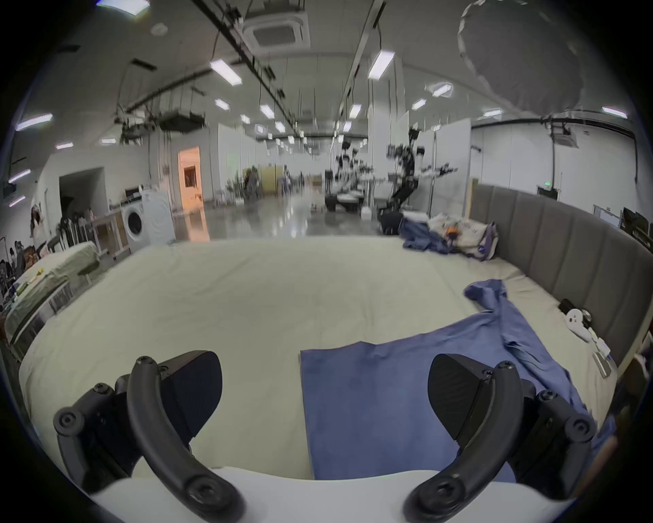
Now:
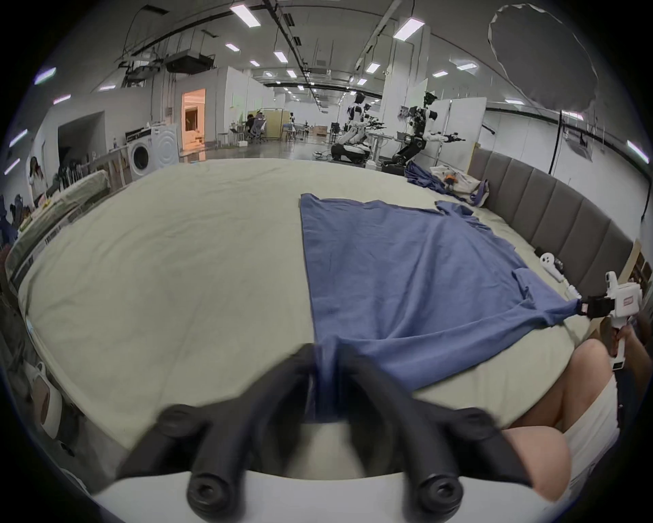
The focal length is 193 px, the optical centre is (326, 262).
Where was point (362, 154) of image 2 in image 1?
[356, 202]
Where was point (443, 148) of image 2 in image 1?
[436, 182]
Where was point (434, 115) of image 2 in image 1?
[421, 151]
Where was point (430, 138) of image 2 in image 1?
[421, 176]
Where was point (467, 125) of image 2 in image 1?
[456, 151]
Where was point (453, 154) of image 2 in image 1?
[447, 185]
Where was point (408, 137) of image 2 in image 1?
[399, 178]
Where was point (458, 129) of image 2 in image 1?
[448, 158]
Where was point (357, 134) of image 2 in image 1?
[349, 181]
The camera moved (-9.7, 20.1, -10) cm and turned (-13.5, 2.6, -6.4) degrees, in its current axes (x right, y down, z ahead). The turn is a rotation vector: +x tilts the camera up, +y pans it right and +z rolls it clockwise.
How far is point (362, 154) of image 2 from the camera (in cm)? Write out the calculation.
Match in image 1: (356, 202)
Lens distortion: too large to triangulate
Depth by eye ≈ 360.6 cm
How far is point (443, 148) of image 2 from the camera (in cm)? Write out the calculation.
Match in image 1: (436, 182)
Lens distortion: too large to triangulate
Depth by eye ≈ 259.1 cm
